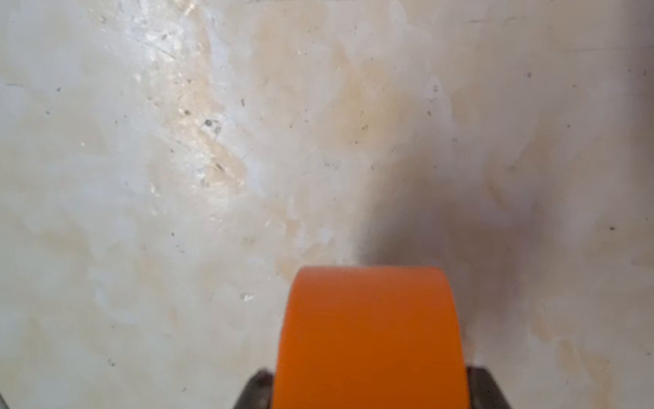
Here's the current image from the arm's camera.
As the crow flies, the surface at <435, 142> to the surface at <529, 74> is 35 mm.
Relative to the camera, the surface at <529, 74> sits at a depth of 149 mm.
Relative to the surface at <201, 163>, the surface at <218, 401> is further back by 50 mm.
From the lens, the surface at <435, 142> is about 161 mm away.
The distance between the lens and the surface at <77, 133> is 166 mm.
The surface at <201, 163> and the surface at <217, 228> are 23 mm apart.
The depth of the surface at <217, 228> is 180 mm.
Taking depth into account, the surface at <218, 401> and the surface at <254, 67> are 130 mm apart.
